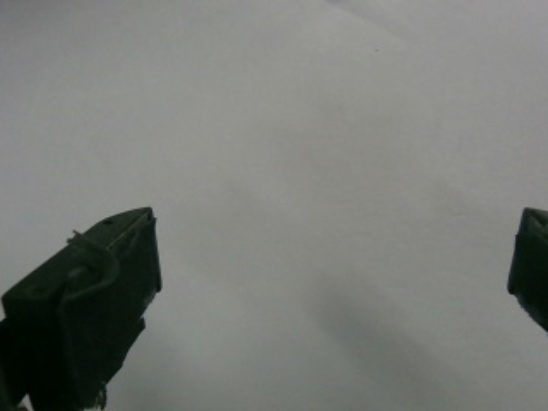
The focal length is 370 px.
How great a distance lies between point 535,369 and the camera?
137 mm

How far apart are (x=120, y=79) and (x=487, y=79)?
8.37 inches

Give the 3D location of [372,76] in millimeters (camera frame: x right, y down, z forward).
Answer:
(57, -75, 211)

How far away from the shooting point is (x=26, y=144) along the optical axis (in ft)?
0.69

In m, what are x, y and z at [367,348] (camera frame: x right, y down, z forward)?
(0.038, 0.057, 0.147)

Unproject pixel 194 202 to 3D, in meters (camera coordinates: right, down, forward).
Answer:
(-0.038, -0.001, 0.184)

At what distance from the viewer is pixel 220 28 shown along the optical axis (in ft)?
0.79

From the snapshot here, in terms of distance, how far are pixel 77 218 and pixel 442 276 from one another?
172mm

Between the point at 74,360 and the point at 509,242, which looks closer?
the point at 74,360

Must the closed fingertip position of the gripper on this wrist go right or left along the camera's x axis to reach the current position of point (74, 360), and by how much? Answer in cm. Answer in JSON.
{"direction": "left", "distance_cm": 4.9}

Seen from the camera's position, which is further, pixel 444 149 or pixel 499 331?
pixel 444 149

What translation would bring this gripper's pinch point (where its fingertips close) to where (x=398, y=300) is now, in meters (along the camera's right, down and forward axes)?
(0.037, 0.034, 0.043)

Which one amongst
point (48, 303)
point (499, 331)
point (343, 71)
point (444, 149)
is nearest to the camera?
point (48, 303)

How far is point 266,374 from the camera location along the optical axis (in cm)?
14.7

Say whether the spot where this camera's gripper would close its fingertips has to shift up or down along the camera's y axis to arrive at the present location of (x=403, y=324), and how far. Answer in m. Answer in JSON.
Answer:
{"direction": "down", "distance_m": 0.043}

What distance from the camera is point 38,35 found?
0.25 metres

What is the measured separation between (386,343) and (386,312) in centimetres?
1.2

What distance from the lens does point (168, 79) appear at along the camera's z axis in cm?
22.3

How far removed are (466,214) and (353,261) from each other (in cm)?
5.8

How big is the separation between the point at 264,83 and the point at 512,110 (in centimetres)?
13.8

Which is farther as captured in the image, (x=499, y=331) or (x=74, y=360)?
(x=499, y=331)

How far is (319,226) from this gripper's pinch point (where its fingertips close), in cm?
6.1

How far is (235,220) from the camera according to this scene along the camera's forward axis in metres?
0.18

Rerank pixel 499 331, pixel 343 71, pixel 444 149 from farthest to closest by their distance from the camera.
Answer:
1. pixel 343 71
2. pixel 444 149
3. pixel 499 331

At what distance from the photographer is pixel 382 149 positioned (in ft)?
0.62

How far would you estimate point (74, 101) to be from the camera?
0.723ft

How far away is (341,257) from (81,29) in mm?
223
